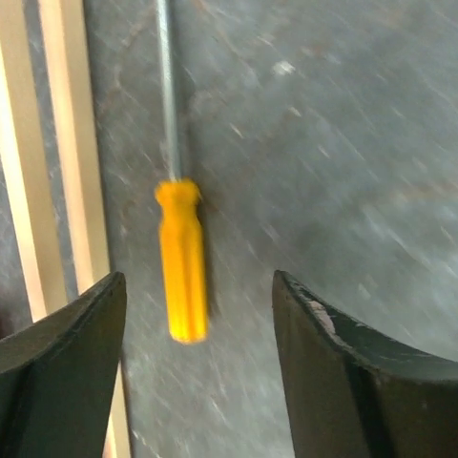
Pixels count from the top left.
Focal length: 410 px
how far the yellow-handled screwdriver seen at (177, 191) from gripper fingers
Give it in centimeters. 3.6cm
